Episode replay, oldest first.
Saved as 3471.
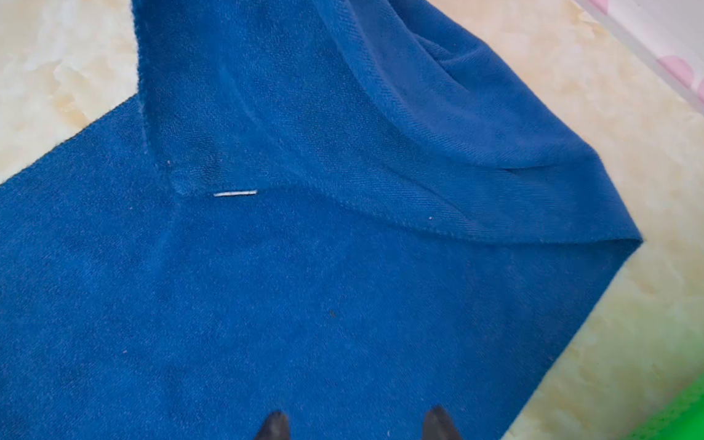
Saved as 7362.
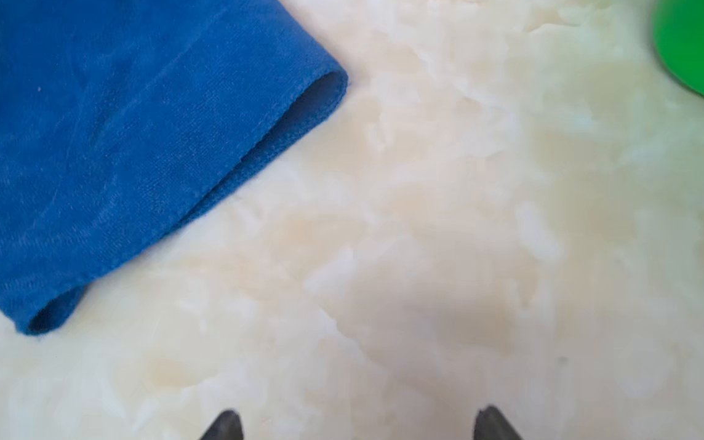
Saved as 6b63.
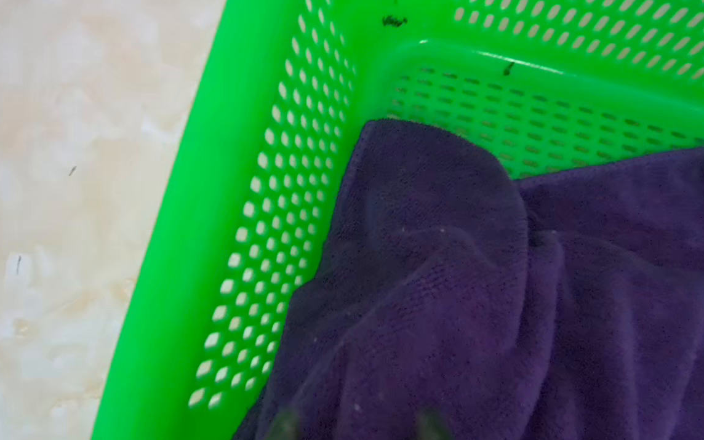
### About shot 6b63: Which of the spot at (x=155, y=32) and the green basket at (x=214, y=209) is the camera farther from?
the spot at (x=155, y=32)

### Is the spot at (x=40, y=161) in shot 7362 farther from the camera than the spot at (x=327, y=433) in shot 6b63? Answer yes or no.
yes

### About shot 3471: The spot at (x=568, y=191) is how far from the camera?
around 0.271 m

